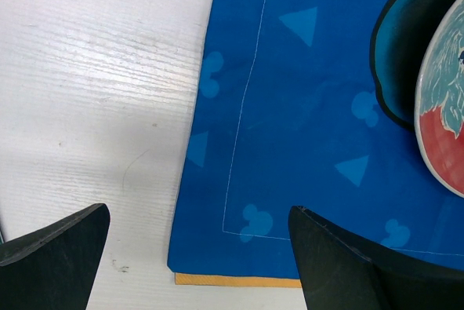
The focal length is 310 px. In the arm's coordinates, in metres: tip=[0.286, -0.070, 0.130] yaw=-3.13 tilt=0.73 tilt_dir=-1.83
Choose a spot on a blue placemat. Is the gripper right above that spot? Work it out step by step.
Blue placemat: at (292, 130)
Spot straight below the gripper: (172, 172)
Gap right in the picture ~ 0.106 m
Gap up in the picture ~ 0.035 m
Picture right, in the arm's axes = (cos(yaw), sin(yaw)) = (cos(-3.13), sin(-3.13)) = (-1.000, -0.012)
Picture up, in the arm's axes = (-sin(yaw), cos(yaw)) = (0.012, -1.000)
Move = gap right * picture right + gap up * picture up = 0.106 * (-1.000, -0.012) + 0.035 * (0.012, -1.000) = (-0.106, -0.036) m
Target = tip + move = (0.286, -0.070) + (-0.106, -0.036) = (0.180, -0.106) m
Distance to move = sqrt((-0.106)**2 + (-0.036)**2) = 0.112 m
Lined up (within 0.02 m)? 0.112 >= 0.02, so no
